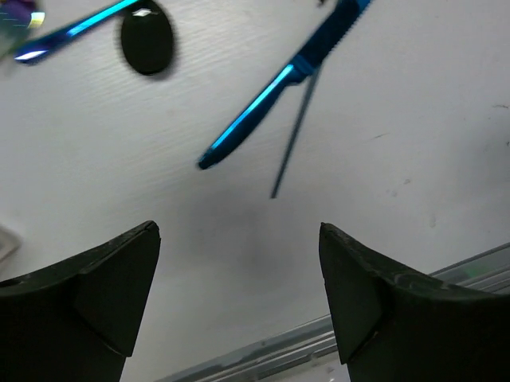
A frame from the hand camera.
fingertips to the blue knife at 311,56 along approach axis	15 cm.
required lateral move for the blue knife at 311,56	Right.
